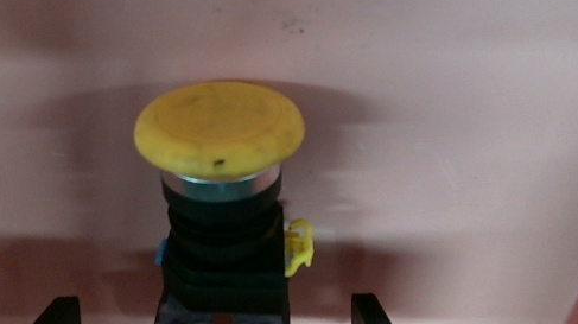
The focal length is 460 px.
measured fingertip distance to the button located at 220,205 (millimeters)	74
